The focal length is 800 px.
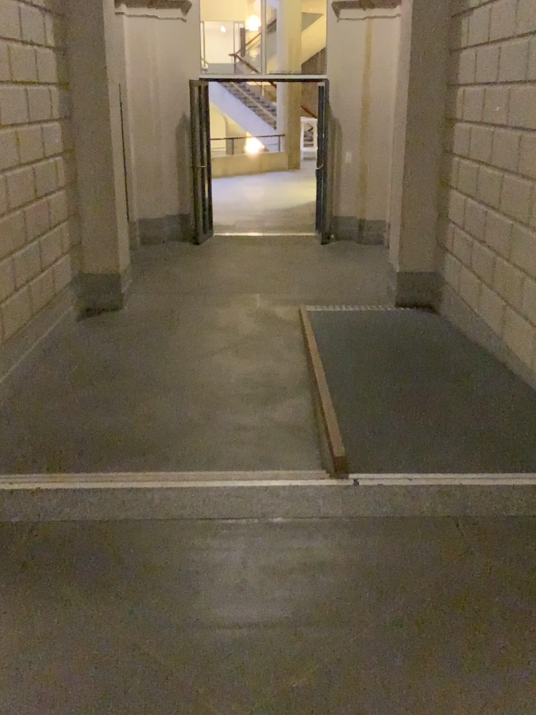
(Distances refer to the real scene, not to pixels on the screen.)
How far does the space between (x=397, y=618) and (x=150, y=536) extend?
3.20 ft

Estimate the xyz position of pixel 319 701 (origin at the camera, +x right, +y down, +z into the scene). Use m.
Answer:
(0.14, 0.92, 2.18)

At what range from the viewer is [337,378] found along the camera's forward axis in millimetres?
4880

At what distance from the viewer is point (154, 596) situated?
2.64 metres

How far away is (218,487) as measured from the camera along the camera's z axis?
10.9ft

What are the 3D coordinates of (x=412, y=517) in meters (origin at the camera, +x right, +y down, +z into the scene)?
(0.56, 0.62, 3.11)

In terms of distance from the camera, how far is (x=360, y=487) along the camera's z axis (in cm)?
334

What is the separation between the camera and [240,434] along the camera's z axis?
15.6ft

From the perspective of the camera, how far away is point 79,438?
15.4ft

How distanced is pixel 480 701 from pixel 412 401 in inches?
95.5

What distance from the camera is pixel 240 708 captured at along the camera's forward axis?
2160mm

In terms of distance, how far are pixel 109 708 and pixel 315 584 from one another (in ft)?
2.63

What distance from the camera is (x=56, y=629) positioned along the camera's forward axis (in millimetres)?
2477

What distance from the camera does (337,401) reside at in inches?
174

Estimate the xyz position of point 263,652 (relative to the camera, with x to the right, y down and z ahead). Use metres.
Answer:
(-0.01, 0.86, 2.37)
